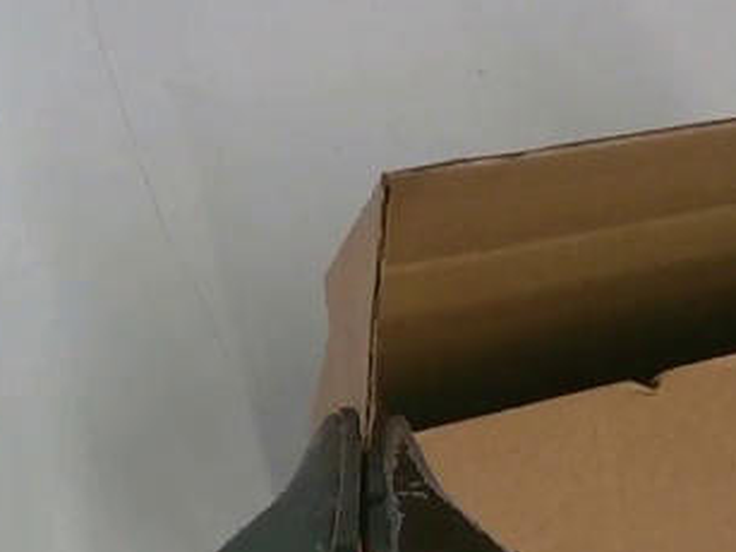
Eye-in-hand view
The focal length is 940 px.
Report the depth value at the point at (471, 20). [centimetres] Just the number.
44.8
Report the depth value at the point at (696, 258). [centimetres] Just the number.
20.3
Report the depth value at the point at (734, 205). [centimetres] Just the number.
18.9
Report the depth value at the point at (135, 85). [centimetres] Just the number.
42.4
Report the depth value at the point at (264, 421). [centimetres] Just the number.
37.8
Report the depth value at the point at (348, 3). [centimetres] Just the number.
44.6
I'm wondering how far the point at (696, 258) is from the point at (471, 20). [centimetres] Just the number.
27.2
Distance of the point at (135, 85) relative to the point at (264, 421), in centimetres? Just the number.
16.3
